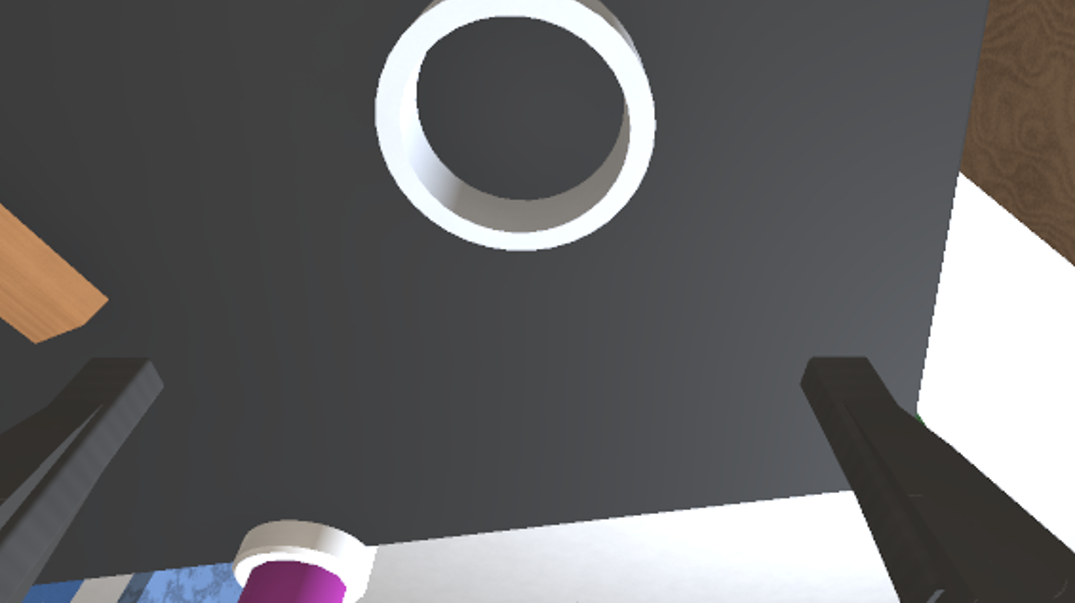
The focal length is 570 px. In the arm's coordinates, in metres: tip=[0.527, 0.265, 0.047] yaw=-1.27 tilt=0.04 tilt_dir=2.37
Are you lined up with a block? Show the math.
Block: pixel (8, 263)
Spot straight below the gripper: (527, 93)
Gap right in the picture ≈ -0.214 m
Gap up in the picture ≈ -0.070 m
Picture right, in the arm's axes = (cos(yaw), sin(yaw)) = (cos(-1.27), sin(-1.27)) = (0.296, -0.955)
Picture up, in the arm's axes = (-sin(yaw), cos(yaw)) = (0.955, 0.296)
Move = gap right × picture right + gap up × picture up = -0.214 × (0.296, -0.955) + (-0.070) × (0.955, 0.296) = (-0.130, 0.184) m
New position = tip + move = (0.527, 0.265) + (-0.130, 0.184) = (0.397, 0.449) m
Length of the move = √((-0.130)² + 0.184²) = 0.225 m
Lined up (within 0.02 m)? 0.225 ≥ 0.02, so no
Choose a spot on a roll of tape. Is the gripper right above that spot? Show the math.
Roll of tape: pixel (470, 202)
Spot straight below the gripper: (527, 93)
Gap right in the picture ≈ -0.022 m
Gap up in the picture ≈ -0.039 m
Picture right, in the arm's axes = (cos(yaw), sin(yaw)) = (cos(-1.27), sin(-1.27)) = (0.296, -0.955)
Picture up, in the arm's axes = (-sin(yaw), cos(yaw)) = (0.955, 0.296)
Move = gap right × picture right + gap up × picture up = -0.022 × (0.296, -0.955) + (-0.039) × (0.955, 0.296) = (-0.044, 0.009) m
New position = tip + move = (0.527, 0.265) + (-0.044, 0.009) = (0.483, 0.274) m
Length of the move = √((-0.044)² + 0.009²) = 0.045 m
Lined up (within 0.02 m)? 0.045 ≥ 0.02, so no
